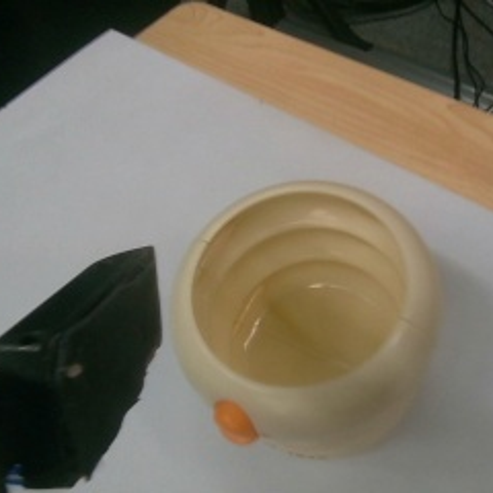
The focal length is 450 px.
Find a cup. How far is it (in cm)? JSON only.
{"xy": [278, 339], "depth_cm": 24.9}
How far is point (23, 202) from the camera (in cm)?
33.0
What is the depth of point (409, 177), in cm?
30.0
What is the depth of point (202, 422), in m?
0.23
